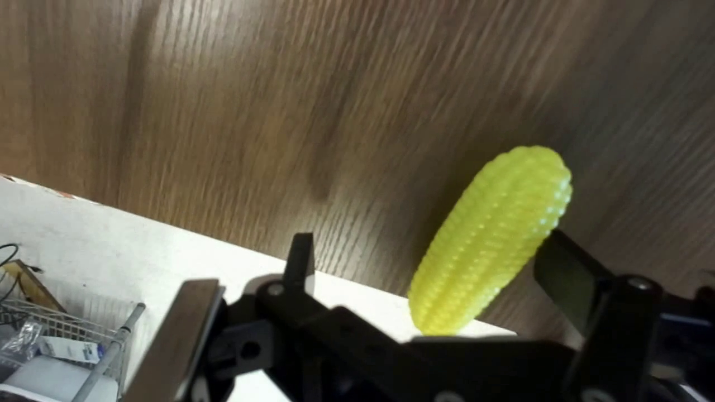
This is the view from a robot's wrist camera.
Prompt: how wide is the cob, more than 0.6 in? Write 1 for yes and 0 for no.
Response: 1

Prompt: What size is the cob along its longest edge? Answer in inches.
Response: About 3.4 in.

